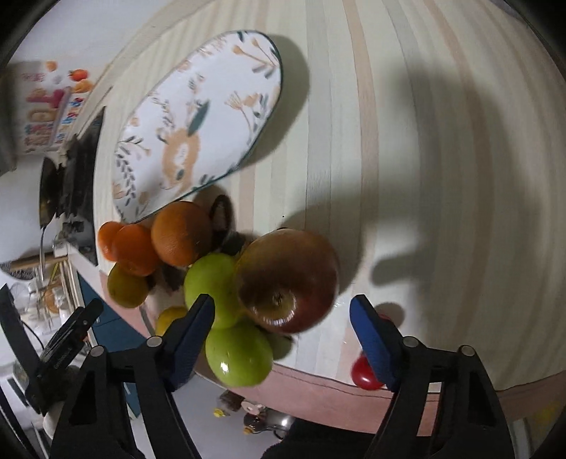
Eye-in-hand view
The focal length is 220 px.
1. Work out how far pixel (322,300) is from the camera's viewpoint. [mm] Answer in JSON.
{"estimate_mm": 107}
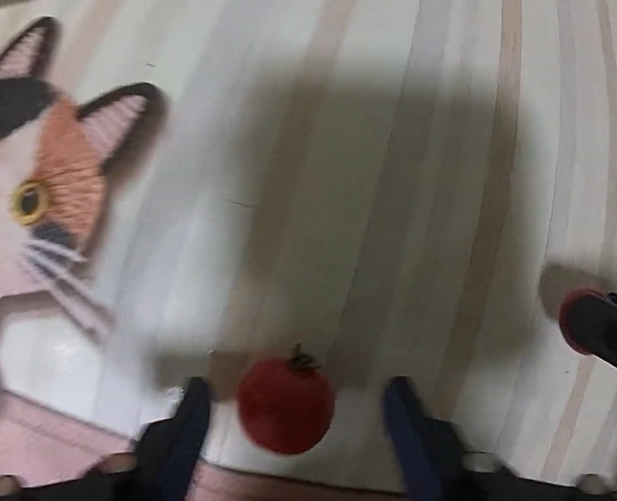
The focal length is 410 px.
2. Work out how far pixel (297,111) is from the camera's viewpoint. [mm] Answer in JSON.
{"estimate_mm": 141}
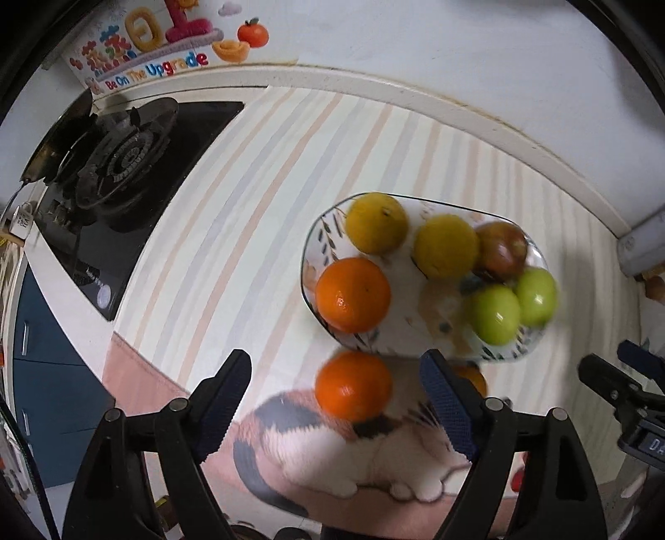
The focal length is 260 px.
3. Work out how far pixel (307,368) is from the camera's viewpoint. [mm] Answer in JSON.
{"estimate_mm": 236}
